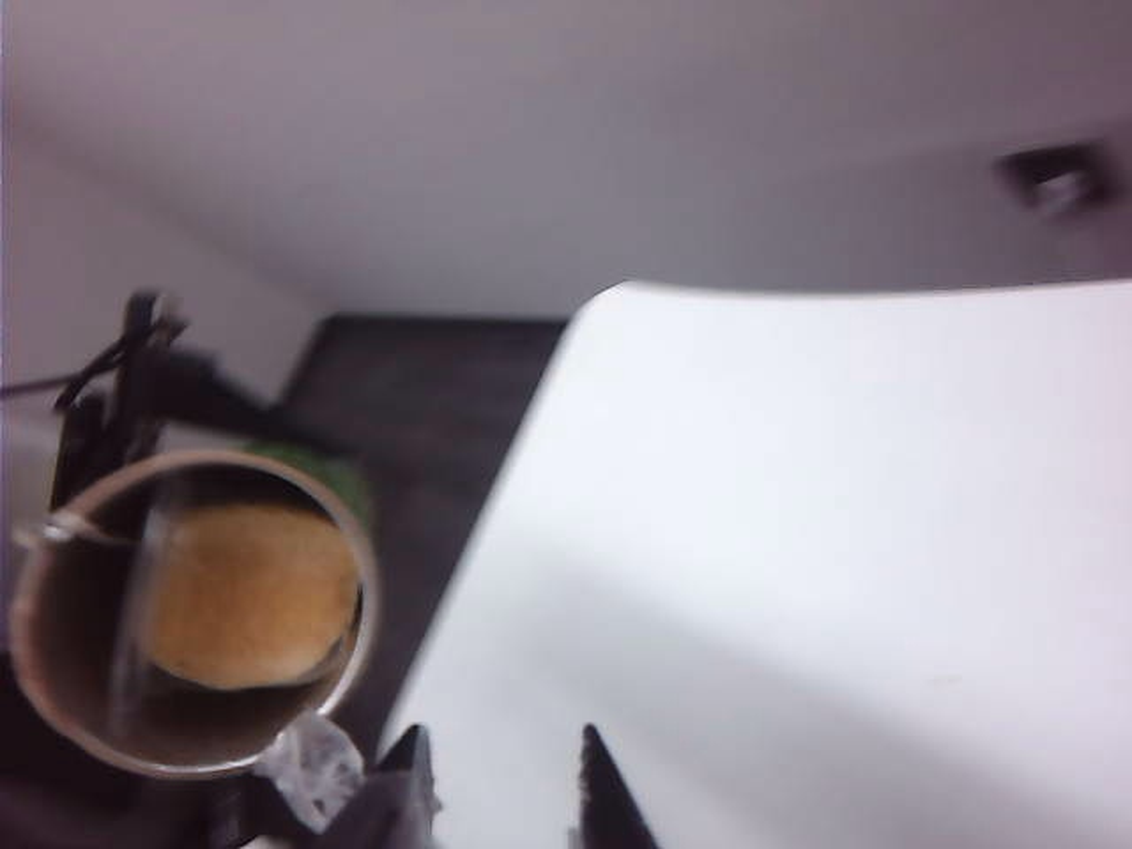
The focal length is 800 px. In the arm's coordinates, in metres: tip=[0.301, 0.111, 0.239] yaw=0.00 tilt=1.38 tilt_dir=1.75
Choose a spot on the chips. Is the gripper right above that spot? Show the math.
Chips: pixel (248, 593)
Going straight down, the gripper lands: below the picture
Gap right in the picture: about -0.098 m
Gap up in the picture: about 0.060 m
Picture right, in the arm's axes = (cos(yaw), sin(yaw)) = (cos(0.00), sin(0.00)) = (1.000, 0.000)
Picture up, in the arm's axes = (-sin(yaw), cos(yaw)) = (0.000, 1.000)
Move = gap right * picture right + gap up * picture up = -0.098 * (1.000, 0.000) + 0.060 * (0.000, 1.000) = (-0.098, 0.060) m
Goal = tip + move = (0.301, 0.111) + (-0.098, 0.060) = (0.203, 0.171) m
Distance to move = sqrt((-0.098)^2 + 0.060^2) = 0.115 m
Lined up (within 0.02 m)? 0.115 >= 0.02, so no
